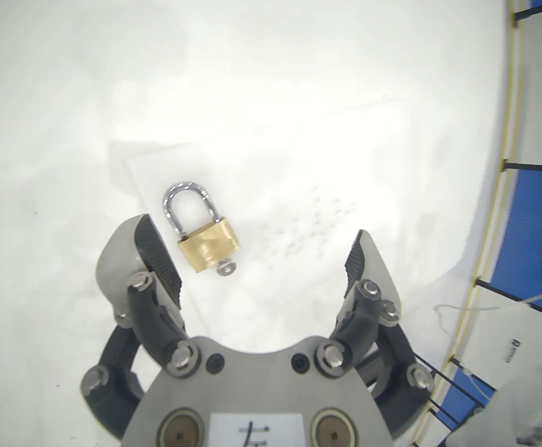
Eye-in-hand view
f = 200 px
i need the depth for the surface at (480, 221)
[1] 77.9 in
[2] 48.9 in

1

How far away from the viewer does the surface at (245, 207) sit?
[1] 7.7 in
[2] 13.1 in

1

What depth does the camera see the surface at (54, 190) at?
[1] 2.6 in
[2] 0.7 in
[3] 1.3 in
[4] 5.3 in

4

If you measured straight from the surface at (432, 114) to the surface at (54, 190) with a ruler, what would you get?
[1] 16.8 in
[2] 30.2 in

1

